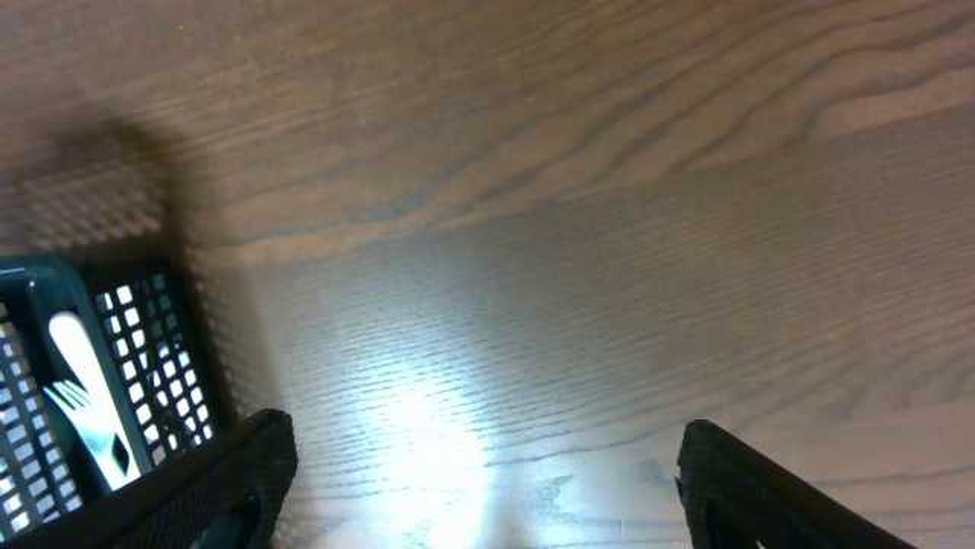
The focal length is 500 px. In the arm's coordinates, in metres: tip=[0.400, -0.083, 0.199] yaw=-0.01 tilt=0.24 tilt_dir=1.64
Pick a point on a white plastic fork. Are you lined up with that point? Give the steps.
White plastic fork: pixel (96, 432)
Going straight down, the gripper lands at: (491, 266)
Error right in the picture ≈ -0.261 m
Error up in the picture ≈ -0.113 m
Picture right, in the arm's axes = (cos(yaw), sin(yaw)) = (cos(-0.01), sin(-0.01)) = (1.000, -0.010)
Picture up, in the arm's axes = (-sin(yaw), cos(yaw)) = (0.010, 1.000)
Move = error right * picture right + error up * picture up = -0.261 * (1.000, -0.010) + (-0.113) * (0.010, 1.000) = (-0.262, -0.110) m
Goal = tip + move = (0.400, -0.083) + (-0.262, -0.110) = (0.138, -0.193) m
Length of the move = sqrt((-0.262)^2 + (-0.110)^2) = 0.284 m
Lined up (within 0.02 m)? 0.284 >= 0.02, so no
